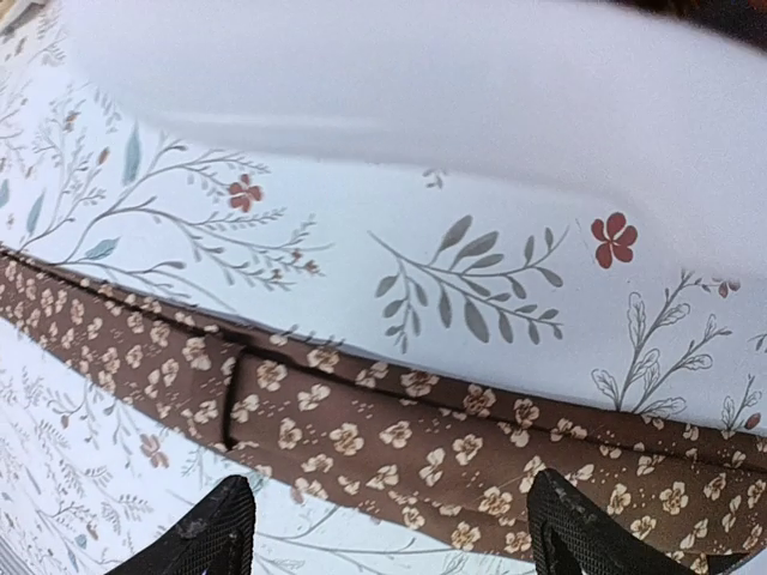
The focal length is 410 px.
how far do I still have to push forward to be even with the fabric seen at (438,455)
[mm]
around 25 mm
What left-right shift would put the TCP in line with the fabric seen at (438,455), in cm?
right 1.6 cm
